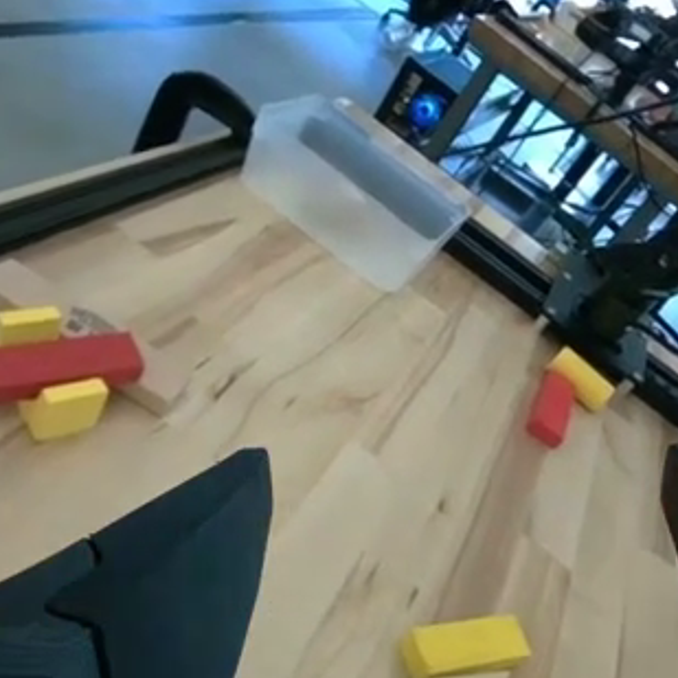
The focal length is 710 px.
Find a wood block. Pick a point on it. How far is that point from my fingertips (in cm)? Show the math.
Where the fingertips would meet: at (468, 480), depth ≈ 11.0 cm
Wood block: at (593, 385), depth ≈ 65.0 cm
Ahead = object depth - fingertip depth = 65.0 - 11.0 = 54.0 cm
Right of the fingertips ≈ 16.5 cm
Down from the fingertips ≈ 0.7 cm
Total distance = √(ahead² + right² + down²) = √(54.0² + 16.5² + 0.7²) = 56.5 cm
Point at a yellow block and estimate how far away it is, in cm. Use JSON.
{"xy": [470, 646], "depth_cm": 37.5}
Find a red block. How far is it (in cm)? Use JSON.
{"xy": [23, 369], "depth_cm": 33.6}
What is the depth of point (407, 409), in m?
0.517
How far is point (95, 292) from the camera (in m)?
0.432
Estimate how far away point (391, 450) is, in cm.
47.5
